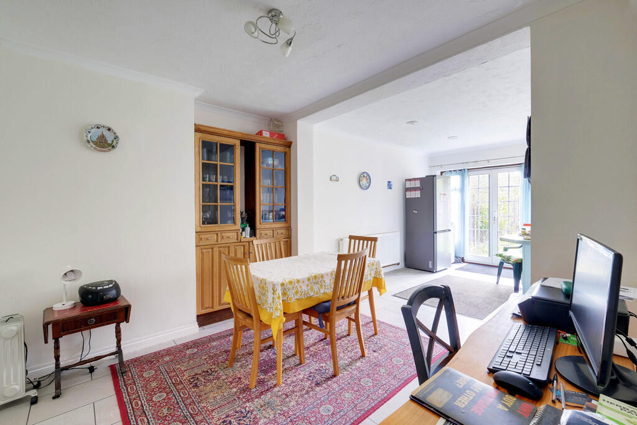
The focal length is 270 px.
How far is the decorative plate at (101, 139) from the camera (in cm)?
217.1
